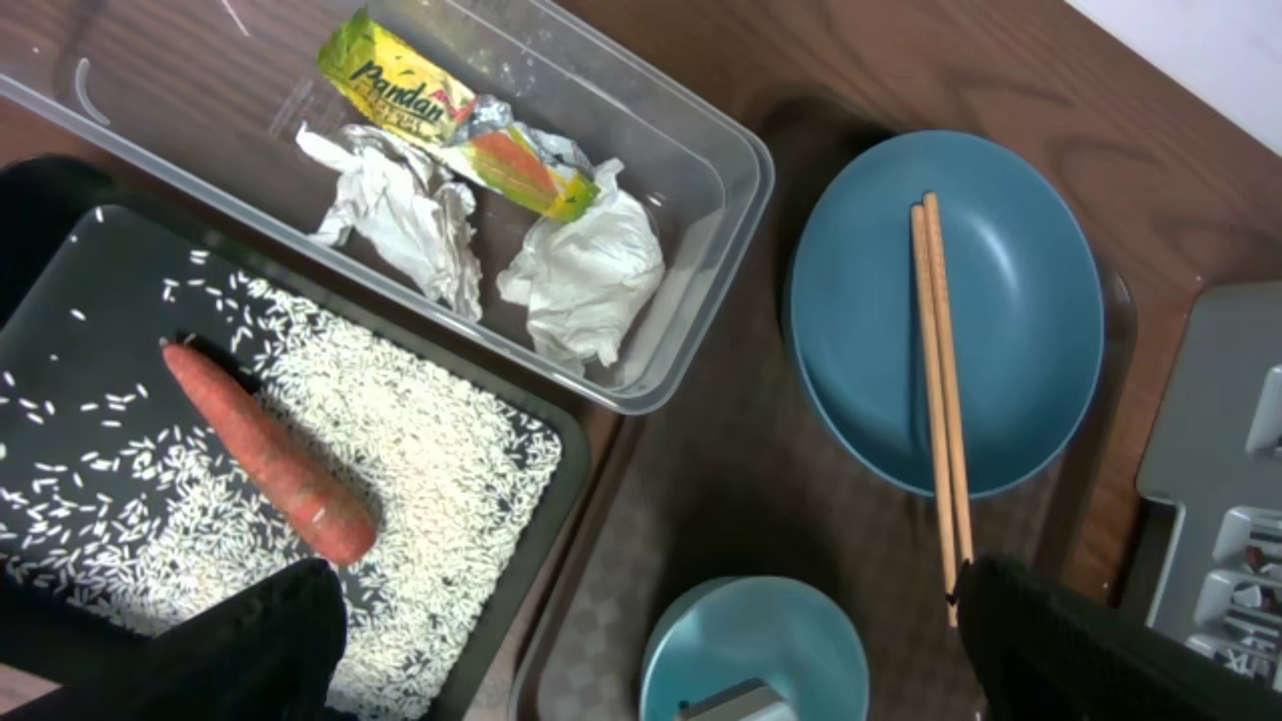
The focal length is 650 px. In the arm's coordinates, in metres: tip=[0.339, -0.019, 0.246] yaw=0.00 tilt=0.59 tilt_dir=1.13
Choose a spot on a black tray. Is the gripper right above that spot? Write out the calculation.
Black tray: pixel (61, 197)
Where the gripper would land: (510, 458)
Gap right in the image ≈ -0.199 m
Gap up in the image ≈ 0.117 m
Image right, in the arm's axes = (cos(yaw), sin(yaw)) = (cos(0.00), sin(0.00)) = (1.000, 0.000)
Image up, in the arm's axes = (-sin(yaw), cos(yaw)) = (0.000, 1.000)
Move = gap right · image right + gap up · image up = -0.199 · (1.000, 0.000) + 0.117 · (0.000, 1.000) = (-0.199, 0.117) m
Goal = tip + move = (0.339, -0.019) + (-0.199, 0.117) = (0.140, 0.098) m
Distance to move = √((-0.199)² + 0.117²) = 0.231 m
Lined up (within 0.02 m)? 0.231 ≥ 0.02, so no
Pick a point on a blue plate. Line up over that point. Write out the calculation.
Blue plate: pixel (1022, 263)
Where the gripper would land: (510, 458)
Gap right in the image ≈ 0.306 m
Gap up in the image ≈ 0.118 m
Image right, in the arm's axes = (cos(yaw), sin(yaw)) = (cos(0.00), sin(0.00)) = (1.000, 0.000)
Image up, in the arm's axes = (-sin(yaw), cos(yaw)) = (0.000, 1.000)
Move = gap right · image right + gap up · image up = 0.306 · (1.000, 0.000) + 0.118 · (0.000, 1.000) = (0.306, 0.118) m
Goal = tip + move = (0.339, -0.019) + (0.306, 0.118) = (0.645, 0.099) m
Distance to move = √(0.306² + 0.118²) = 0.328 m
Lined up before moving (within 0.02 m)? 0.328 ≥ 0.02, so no
